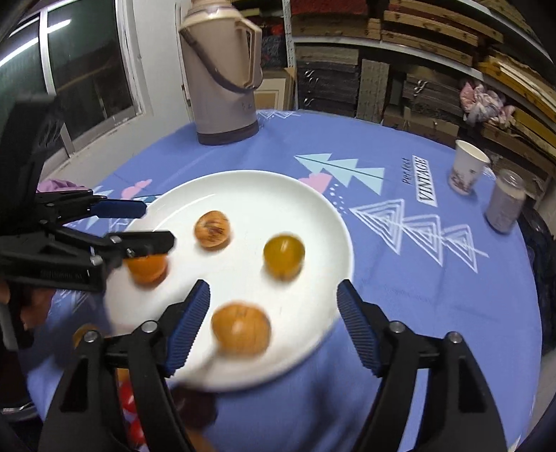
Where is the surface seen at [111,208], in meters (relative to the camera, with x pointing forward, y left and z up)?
(0.160, 0.154, 0.016)

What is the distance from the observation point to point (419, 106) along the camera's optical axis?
0.89 m

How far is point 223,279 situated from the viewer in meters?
0.20

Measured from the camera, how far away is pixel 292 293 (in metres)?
0.19

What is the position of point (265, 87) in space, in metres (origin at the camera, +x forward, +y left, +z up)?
(1.188, 0.072, 0.879)

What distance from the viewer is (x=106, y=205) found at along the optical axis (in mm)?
154

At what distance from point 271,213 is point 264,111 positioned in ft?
1.55

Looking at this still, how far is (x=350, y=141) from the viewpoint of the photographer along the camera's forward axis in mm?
428

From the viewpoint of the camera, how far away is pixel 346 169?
0.35 metres

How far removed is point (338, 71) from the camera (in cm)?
101.2

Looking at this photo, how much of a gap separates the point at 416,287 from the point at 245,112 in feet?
1.51

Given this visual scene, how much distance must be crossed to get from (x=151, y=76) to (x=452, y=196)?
1.58 m

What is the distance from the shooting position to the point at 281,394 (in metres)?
0.13

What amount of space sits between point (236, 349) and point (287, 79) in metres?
1.39

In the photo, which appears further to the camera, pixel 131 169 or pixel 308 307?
pixel 131 169

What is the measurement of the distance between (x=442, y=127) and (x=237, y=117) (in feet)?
3.75

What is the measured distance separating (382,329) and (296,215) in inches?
7.35

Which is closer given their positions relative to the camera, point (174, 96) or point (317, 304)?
point (317, 304)

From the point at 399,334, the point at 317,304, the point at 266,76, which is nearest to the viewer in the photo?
the point at 399,334

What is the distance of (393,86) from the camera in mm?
1058

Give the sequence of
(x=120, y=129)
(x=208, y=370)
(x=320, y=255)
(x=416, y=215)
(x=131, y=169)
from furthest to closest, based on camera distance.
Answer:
(x=120, y=129) → (x=131, y=169) → (x=416, y=215) → (x=320, y=255) → (x=208, y=370)

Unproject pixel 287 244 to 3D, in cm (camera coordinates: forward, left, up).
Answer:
(18.2, -0.8, -1.5)
